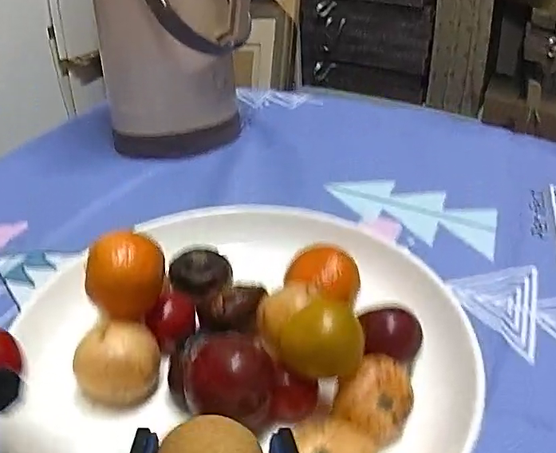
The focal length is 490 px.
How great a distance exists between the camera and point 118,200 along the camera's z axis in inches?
17.74

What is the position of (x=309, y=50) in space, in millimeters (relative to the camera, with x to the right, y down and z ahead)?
(106, -546, 1451)

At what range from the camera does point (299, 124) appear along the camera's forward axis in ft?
1.969

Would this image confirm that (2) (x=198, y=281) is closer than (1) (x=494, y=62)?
Yes

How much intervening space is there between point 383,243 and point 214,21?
323 mm

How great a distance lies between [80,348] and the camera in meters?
0.229

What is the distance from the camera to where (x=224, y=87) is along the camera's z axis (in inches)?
21.44

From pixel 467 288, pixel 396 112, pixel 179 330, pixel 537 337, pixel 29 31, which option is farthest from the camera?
pixel 29 31

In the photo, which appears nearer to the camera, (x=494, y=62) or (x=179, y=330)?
(x=179, y=330)

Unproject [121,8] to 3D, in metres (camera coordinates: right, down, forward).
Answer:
(-0.152, -0.235, 0.461)

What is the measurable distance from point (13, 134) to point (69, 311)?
4.449 ft

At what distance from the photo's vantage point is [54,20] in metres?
1.408

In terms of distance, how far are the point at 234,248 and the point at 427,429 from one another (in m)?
0.183

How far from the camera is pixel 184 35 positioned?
18.19 inches

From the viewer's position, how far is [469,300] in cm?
32.1

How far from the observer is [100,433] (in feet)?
0.719

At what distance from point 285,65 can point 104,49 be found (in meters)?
0.978

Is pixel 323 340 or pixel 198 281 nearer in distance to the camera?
pixel 323 340

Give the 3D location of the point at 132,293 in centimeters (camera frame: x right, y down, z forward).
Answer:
(-7.2, 3.2, 23.3)

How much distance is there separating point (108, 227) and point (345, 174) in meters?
0.233

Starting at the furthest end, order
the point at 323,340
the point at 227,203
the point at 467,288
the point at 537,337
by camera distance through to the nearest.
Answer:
the point at 227,203
the point at 467,288
the point at 537,337
the point at 323,340

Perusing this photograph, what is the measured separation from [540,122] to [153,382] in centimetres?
129.5

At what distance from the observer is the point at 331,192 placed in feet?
1.486
